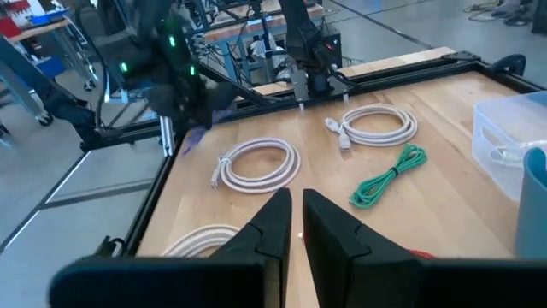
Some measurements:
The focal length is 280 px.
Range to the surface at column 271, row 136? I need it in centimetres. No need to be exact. About 60 cm from the camera.
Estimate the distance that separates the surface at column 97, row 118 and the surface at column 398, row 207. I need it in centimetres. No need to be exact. My estimate is 73 cm.
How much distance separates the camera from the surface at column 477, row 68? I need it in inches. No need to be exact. That's 25 in.
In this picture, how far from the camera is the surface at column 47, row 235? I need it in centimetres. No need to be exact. Maybe 178 cm.
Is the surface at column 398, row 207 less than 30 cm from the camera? nope
